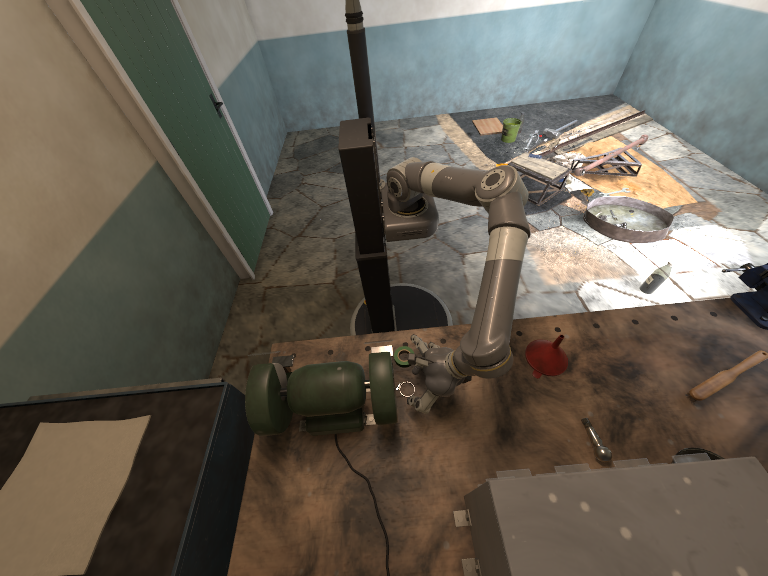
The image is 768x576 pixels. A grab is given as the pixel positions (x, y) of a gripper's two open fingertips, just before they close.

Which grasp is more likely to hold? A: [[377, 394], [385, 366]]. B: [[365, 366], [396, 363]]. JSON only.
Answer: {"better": "B", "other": "too_narrow"}

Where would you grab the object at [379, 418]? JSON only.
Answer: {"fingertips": [[366, 385], [397, 382]]}

